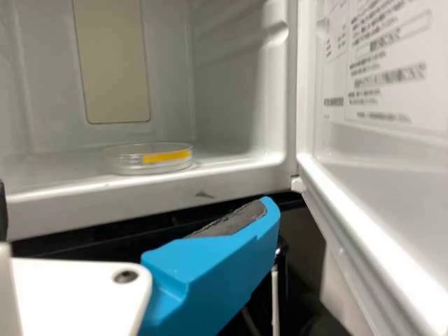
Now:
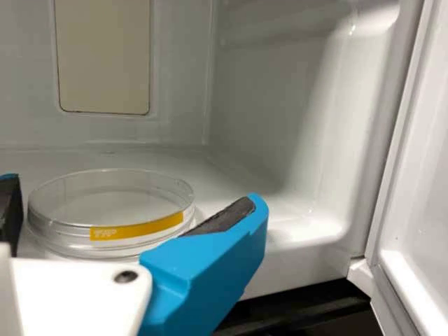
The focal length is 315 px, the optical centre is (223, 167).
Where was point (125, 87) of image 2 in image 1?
[132, 102]
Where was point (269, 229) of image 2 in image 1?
[239, 162]
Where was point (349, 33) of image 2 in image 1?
[268, 46]
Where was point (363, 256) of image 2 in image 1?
[298, 174]
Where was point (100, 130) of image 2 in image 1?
[116, 135]
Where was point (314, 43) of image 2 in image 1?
[253, 54]
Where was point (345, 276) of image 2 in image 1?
[289, 187]
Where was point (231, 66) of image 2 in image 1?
[206, 78]
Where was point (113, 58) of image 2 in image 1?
[122, 82]
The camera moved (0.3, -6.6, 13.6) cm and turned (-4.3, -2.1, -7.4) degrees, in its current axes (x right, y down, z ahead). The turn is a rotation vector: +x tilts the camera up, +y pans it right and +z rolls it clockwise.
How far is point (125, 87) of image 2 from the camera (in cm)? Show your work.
Match in image 1: (132, 102)
Lens distortion: small
Corrected for the turn = (132, 102) rotated by (4.3, 2.1, 7.4) degrees = (153, 67)
Disparity in x = 153 - 125 = 28 px
Pixels from centre = 153 - 223 = -70 px
Depth = (focal length * move right - pixels from centre * move ahead) / disparity = (315 * 0.3 - (-70) * 13.6) / 28 = (94.5 - (-952)) / 28 = 1046.5 / 28 = 37.4 cm
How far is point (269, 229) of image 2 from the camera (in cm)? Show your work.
Match in image 1: (239, 162)
Lens distortion: small
Corrected for the turn = (239, 162) rotated by (4.3, 2.1, 7.4) degrees = (253, 141)
Disparity in y = 141 - 229 = -88 px
Pixels from centre = 141 - 167 = -26 px
Depth = (focal length * move down - pixels from centre * move ahead) / disparity = (315 * (-6.6) - (-26) * 13.6) / (-88) = (-2079 - (-353.6)) / (-88) = -1725.4 / (-88) = 19.6 cm
